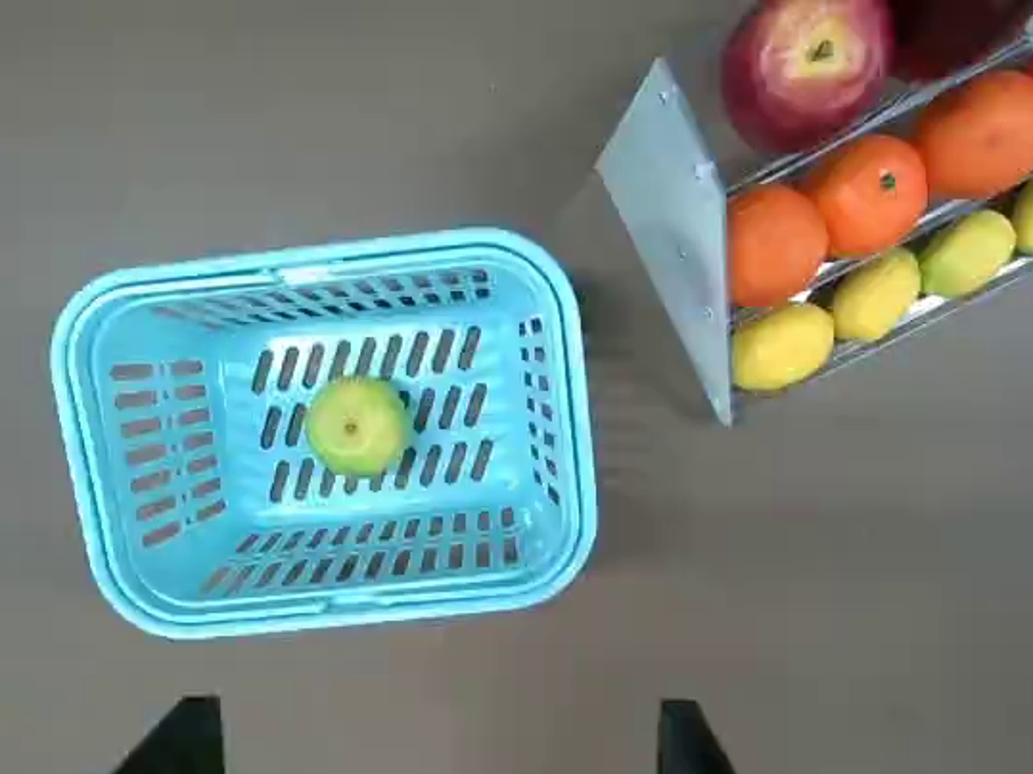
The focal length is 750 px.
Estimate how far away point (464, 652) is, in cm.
66.2
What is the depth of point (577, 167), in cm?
59.8
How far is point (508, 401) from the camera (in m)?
0.63
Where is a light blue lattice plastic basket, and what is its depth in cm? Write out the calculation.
Pixel: (146, 564)
Edge pixels: (68, 464), (588, 408)
Span in the image = √((588 − 68)² + (464 − 408)²) = 523 px
True span ≈ 32.3 cm
Depth = focal length × true span / span in the image = 750 × 32.3 / 523 = 46.3 cm
